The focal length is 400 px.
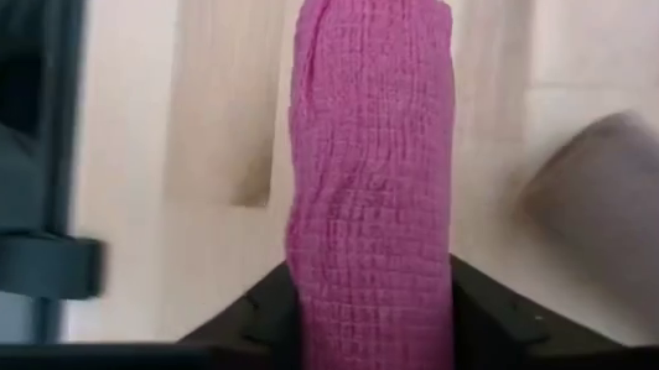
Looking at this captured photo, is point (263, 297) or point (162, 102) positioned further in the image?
point (162, 102)

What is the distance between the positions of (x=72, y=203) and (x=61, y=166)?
0.057 ft

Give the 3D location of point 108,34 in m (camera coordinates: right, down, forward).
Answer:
(-0.095, -0.065, 0.173)

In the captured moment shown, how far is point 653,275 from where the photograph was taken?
13.7 centimetres

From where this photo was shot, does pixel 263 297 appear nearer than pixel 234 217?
Yes

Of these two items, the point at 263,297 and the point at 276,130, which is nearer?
the point at 263,297

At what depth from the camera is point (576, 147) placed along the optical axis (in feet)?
0.466

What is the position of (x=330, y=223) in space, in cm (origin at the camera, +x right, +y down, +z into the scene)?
(0.0, 0.7, 7.5)

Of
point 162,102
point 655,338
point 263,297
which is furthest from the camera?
point 162,102

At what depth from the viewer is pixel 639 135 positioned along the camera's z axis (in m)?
0.139

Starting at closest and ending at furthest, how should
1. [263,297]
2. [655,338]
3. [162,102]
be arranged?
[263,297] < [655,338] < [162,102]

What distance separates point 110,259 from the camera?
172mm

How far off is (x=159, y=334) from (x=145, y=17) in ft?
0.438

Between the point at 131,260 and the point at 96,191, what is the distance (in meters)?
0.034

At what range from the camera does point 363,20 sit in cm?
8.0

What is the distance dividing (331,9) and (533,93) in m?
0.096

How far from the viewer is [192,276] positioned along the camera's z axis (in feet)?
0.543

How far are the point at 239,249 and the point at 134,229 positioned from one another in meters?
0.048

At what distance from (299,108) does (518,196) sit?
0.099m

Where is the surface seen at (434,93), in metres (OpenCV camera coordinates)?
(0.021, -0.018, 0.081)

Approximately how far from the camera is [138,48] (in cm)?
17.1

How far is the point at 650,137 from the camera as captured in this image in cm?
13.8

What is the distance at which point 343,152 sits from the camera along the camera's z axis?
3.01 inches
